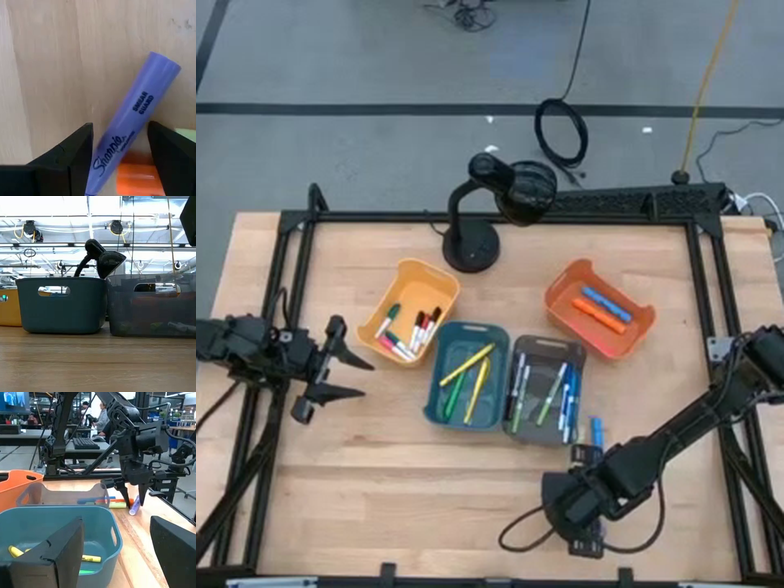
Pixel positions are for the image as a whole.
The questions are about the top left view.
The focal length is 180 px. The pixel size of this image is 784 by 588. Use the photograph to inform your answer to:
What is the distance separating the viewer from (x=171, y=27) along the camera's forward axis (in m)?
0.09

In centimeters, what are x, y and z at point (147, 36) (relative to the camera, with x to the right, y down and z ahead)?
(2.8, -3.5, 9.7)

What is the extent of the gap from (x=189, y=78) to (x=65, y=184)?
8.3 centimetres

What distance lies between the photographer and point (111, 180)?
119mm

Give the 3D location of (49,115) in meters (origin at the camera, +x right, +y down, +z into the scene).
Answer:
(-0.033, 0.012, 0.121)

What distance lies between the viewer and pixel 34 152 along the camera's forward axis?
13.0 cm

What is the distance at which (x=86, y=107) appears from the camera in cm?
11.4

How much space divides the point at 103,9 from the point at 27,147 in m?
0.11

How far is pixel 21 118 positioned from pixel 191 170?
11.0 centimetres

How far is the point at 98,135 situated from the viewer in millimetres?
116

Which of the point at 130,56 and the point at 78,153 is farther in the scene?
the point at 130,56

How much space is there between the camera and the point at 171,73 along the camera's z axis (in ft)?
0.29

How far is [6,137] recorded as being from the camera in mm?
133

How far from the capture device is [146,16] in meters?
0.10

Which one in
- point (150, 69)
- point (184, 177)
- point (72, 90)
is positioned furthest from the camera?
point (72, 90)

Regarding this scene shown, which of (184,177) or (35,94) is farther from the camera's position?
(35,94)

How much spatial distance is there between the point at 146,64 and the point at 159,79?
0.01 metres
